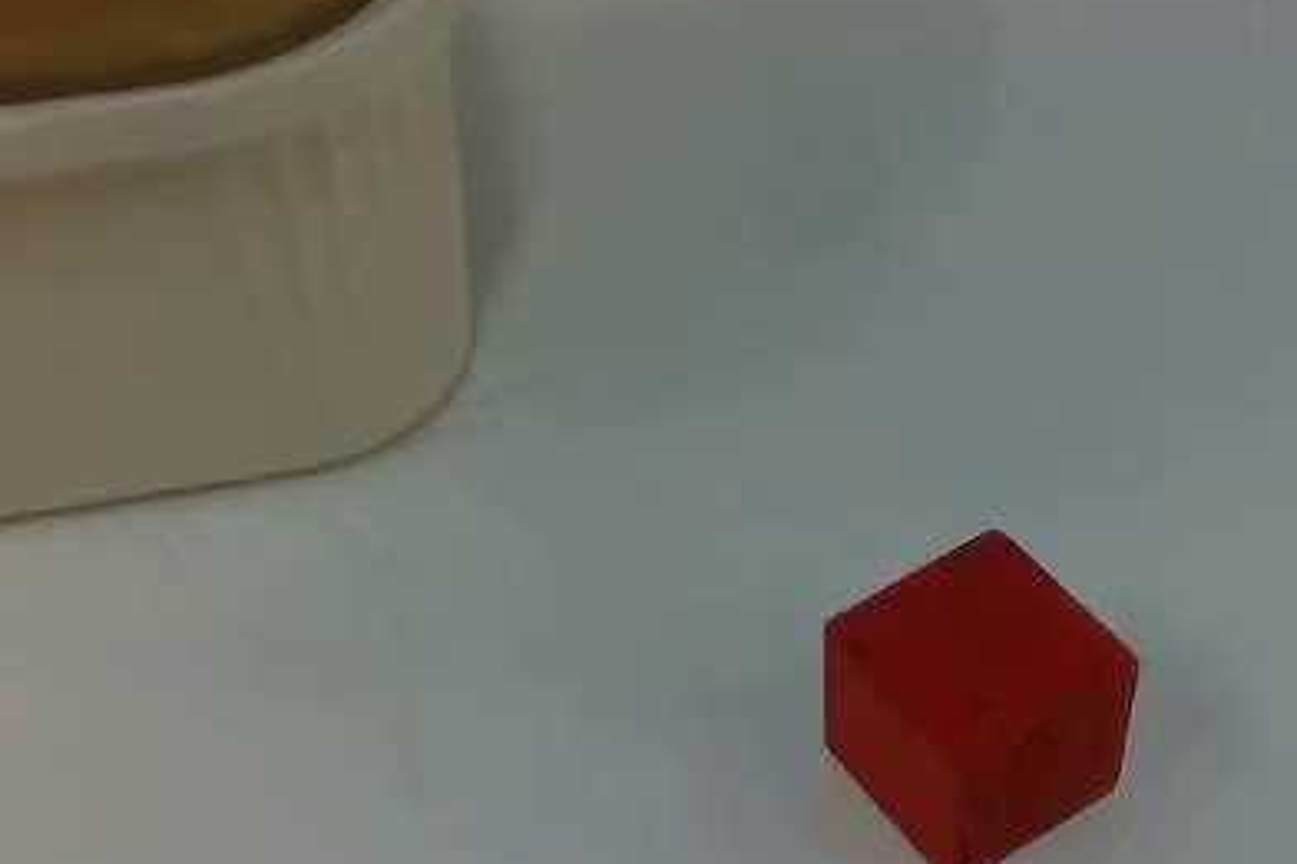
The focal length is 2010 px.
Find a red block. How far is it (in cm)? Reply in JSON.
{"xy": [981, 703], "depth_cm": 42.7}
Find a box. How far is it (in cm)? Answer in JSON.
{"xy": [44, 322], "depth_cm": 47.6}
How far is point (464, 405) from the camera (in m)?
0.56
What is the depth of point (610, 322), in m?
0.58
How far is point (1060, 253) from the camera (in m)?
0.59
